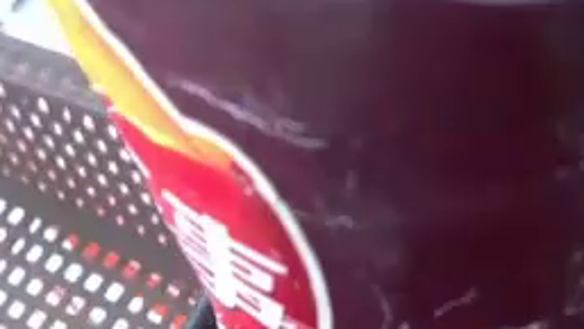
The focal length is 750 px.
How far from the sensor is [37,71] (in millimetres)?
283

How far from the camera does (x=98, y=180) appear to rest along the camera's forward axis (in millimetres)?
296

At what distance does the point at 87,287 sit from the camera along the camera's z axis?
31.0 cm

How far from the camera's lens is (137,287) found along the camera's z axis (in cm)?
30.3
